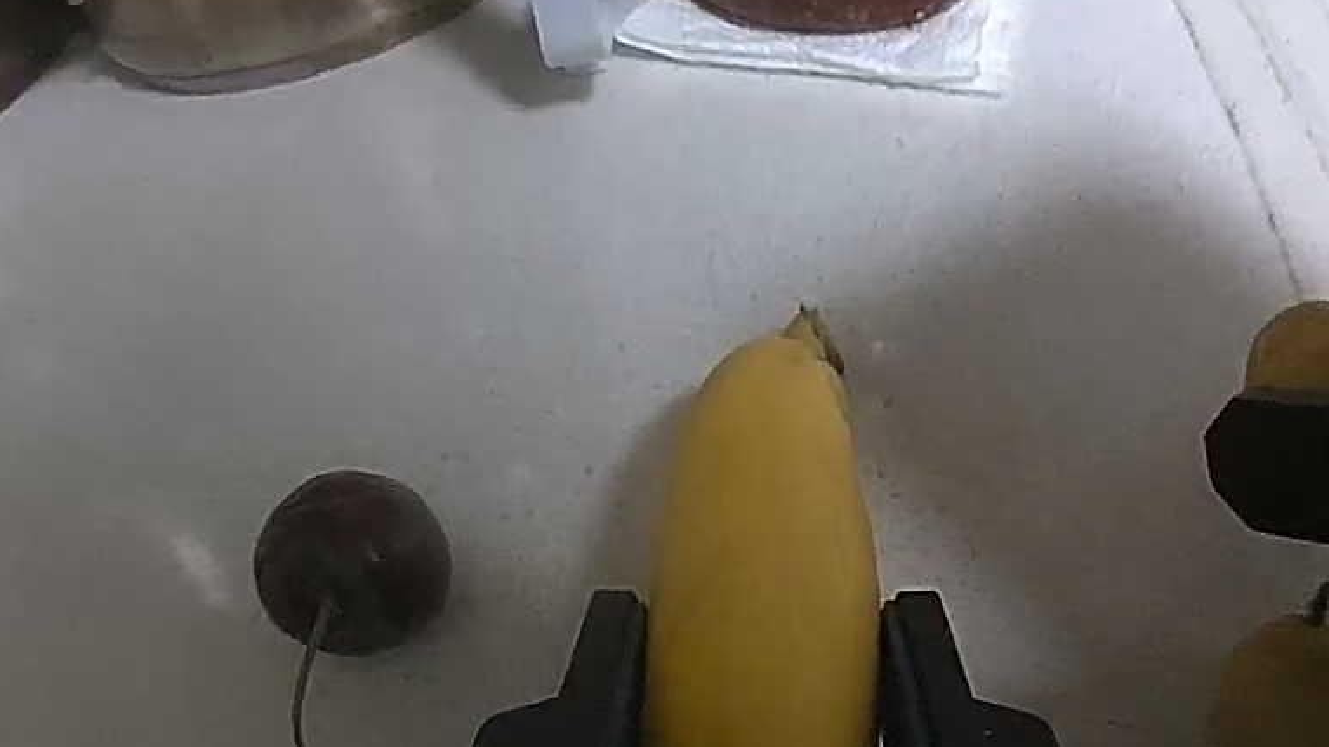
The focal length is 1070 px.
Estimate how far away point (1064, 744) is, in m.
0.137
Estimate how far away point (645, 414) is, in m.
0.179
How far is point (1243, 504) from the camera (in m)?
0.123
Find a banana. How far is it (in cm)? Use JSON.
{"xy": [760, 735], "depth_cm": 9.8}
